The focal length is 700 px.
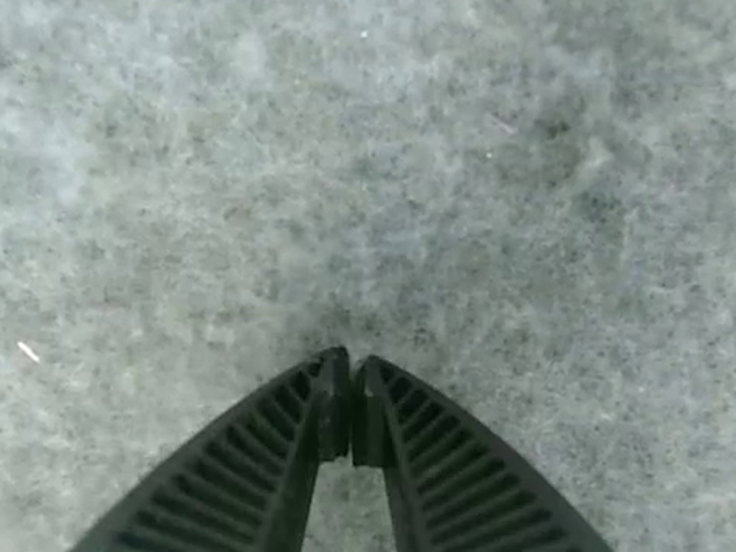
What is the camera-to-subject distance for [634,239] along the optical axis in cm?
12.8

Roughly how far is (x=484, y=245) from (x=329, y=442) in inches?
1.74

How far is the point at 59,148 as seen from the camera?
121 mm

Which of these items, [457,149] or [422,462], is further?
[457,149]

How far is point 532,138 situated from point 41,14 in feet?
0.28

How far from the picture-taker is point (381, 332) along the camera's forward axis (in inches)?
5.01

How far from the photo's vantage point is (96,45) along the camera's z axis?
120mm

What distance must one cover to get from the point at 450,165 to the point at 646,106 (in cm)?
3.7

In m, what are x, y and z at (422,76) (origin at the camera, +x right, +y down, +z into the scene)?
(0.010, -0.035, 0.123)

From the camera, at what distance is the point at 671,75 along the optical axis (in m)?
0.12

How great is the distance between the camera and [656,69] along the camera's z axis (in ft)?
0.41

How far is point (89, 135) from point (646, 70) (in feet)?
0.32

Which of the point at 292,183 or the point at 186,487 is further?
the point at 292,183

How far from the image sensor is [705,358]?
131 mm

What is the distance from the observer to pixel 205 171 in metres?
0.12

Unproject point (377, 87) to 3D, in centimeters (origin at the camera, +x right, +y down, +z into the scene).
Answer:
(0.2, -3.3, 12.3)

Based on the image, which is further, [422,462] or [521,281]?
[521,281]

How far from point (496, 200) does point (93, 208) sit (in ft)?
0.23

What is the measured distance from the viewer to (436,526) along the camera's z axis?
0.09 m

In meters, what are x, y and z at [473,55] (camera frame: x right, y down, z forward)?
(0.019, -0.039, 0.123)

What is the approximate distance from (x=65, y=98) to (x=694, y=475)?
0.434ft
